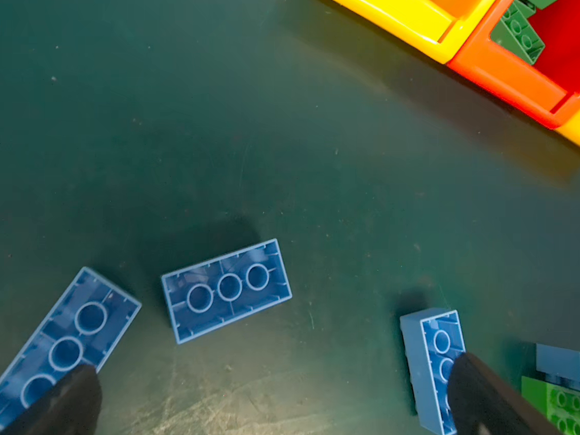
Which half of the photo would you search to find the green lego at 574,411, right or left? right
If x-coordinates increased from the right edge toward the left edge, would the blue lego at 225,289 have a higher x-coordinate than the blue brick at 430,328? yes
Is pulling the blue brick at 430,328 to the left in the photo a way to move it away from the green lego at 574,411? yes
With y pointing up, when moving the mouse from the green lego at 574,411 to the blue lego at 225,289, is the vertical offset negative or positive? positive
